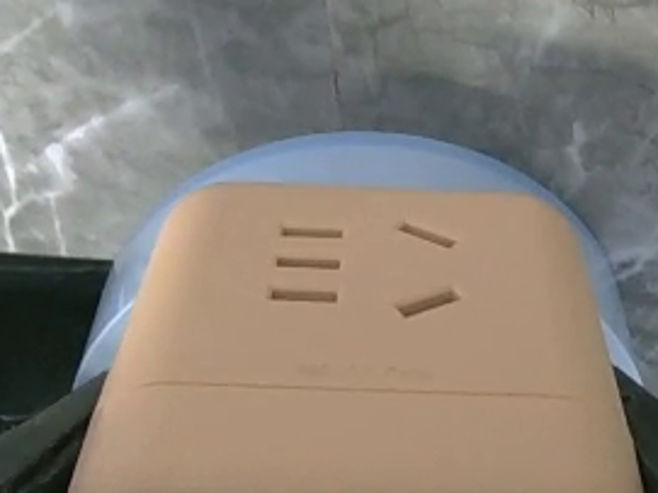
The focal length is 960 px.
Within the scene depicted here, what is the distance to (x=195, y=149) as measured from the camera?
0.238 meters

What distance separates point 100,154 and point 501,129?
0.140 m

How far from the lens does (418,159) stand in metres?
0.162

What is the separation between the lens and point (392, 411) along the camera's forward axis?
0.097 meters

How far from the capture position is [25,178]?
1.034 feet

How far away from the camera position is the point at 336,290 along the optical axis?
112mm

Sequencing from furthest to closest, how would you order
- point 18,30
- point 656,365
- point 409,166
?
1. point 18,30
2. point 656,365
3. point 409,166

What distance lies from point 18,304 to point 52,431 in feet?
0.247

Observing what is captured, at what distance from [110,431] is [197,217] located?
3.6 cm

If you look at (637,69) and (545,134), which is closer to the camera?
(637,69)

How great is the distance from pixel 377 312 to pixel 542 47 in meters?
0.065

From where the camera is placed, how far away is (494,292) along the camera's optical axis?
0.112 metres

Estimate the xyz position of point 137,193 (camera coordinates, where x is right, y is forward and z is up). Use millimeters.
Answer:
(-53, 272, 15)

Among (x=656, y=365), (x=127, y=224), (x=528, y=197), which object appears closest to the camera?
(x=528, y=197)

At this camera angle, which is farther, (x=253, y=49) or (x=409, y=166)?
(x=253, y=49)

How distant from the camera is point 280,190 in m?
0.129

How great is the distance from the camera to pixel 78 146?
27.6 centimetres

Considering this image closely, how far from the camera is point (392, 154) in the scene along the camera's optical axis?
162mm

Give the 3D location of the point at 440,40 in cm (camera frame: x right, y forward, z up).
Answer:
(1.9, 16.4, 3.6)

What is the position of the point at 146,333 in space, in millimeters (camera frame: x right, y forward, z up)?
(-20, 107, -10)

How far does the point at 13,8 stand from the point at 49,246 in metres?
0.111

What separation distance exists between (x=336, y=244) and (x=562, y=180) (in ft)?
0.208

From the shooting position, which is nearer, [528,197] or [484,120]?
[528,197]
